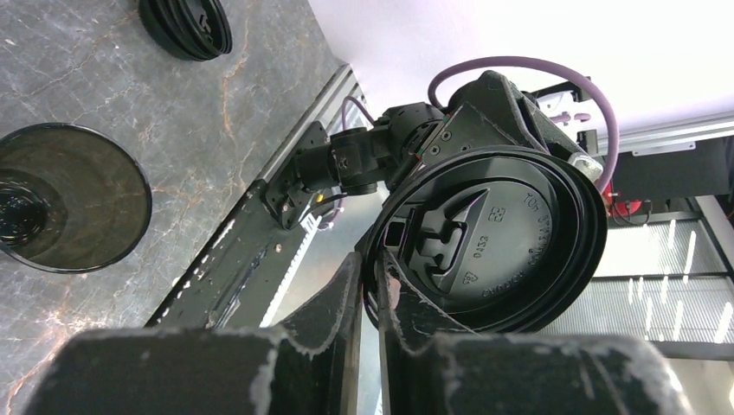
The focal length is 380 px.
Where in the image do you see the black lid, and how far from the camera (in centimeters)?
(493,233), 15.3 centimeters

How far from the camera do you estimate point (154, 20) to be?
1.167ft

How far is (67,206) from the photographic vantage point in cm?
28.0

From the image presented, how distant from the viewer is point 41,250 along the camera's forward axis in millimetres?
269

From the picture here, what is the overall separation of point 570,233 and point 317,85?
1.878ft

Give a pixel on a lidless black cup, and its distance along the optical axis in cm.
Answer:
(61, 199), 27.9 cm

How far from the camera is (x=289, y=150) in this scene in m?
0.549

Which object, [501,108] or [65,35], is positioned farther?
[65,35]

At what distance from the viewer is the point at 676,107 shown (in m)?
0.698

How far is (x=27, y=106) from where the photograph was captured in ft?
0.910

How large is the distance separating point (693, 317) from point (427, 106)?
4.783 m

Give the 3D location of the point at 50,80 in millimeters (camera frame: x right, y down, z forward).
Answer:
(-255, -101, 293)

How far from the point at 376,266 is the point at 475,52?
26.53 inches

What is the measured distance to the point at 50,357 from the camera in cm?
27.2

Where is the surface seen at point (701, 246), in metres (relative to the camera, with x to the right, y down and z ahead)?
(3.558, 0.414, 4.009)

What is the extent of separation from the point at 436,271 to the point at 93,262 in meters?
0.213

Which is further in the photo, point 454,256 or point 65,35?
point 65,35

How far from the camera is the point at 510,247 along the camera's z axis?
0.513ft

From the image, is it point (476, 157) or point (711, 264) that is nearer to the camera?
point (476, 157)
